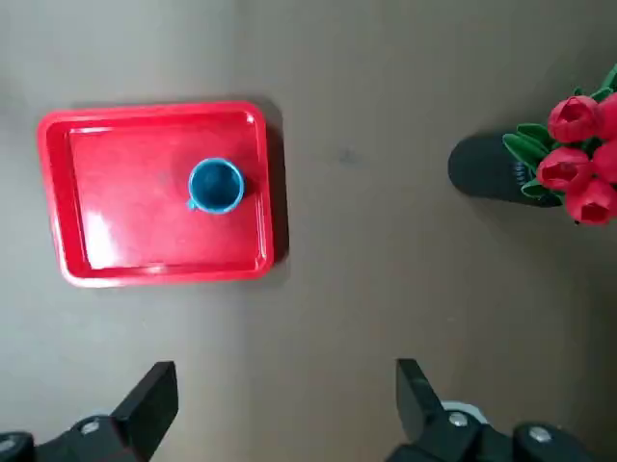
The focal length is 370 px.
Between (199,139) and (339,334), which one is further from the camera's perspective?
(339,334)

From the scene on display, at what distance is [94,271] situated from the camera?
590mm

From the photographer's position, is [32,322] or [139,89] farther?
[32,322]

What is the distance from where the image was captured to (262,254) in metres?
0.588

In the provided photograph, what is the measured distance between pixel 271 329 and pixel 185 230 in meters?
0.214

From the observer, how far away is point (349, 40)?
549mm

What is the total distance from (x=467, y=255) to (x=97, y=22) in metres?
0.665

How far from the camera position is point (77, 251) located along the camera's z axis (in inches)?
23.02

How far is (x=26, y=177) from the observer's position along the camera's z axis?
0.576m

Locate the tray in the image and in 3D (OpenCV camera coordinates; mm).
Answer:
(125,241), at (-293, 13, 592)

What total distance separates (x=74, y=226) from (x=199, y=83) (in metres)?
0.296

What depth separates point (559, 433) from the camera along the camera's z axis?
89mm

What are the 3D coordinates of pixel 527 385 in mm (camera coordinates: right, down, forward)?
(380, 267, 645)

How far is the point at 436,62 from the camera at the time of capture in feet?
1.823

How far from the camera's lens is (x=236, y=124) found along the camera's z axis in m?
0.563

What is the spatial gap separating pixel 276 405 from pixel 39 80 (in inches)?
25.14

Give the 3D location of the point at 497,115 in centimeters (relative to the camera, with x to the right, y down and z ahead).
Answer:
(28.9, -18.1, 56.9)

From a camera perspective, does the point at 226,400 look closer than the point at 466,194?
No
